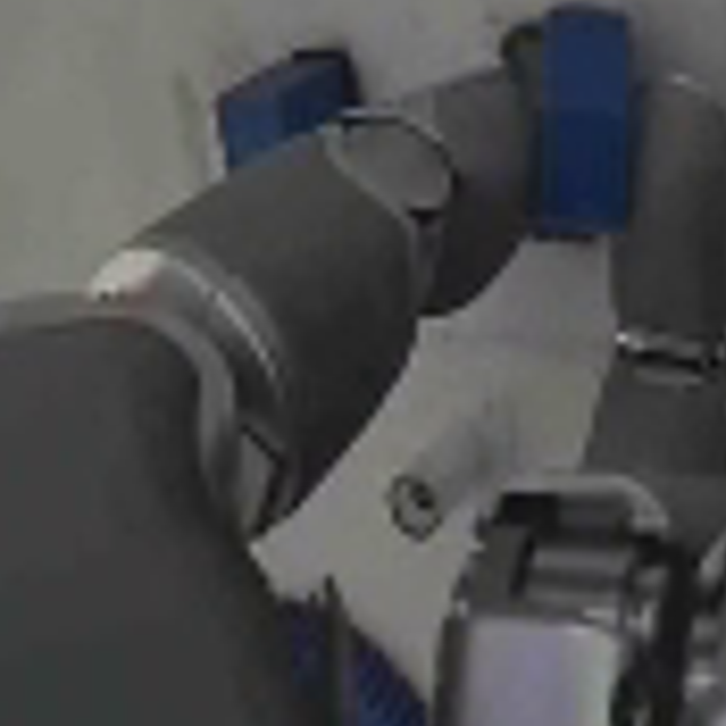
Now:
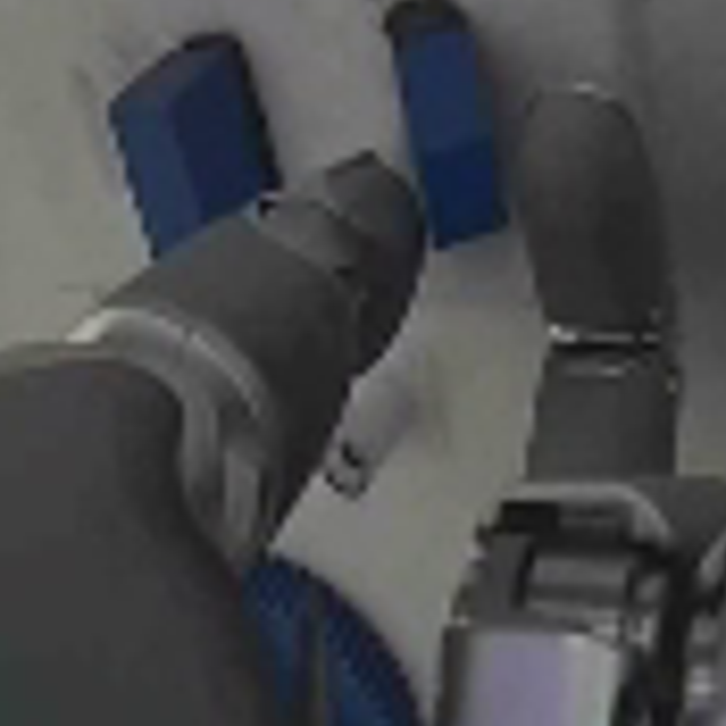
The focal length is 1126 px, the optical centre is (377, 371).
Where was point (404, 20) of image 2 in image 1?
[524, 44]
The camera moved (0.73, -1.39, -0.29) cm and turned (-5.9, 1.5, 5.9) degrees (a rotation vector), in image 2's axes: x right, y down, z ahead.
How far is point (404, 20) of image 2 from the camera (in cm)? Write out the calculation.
Match in image 1: (524, 44)
Lens distortion: too large to triangulate
Depth by eye ≈ 13.7 cm
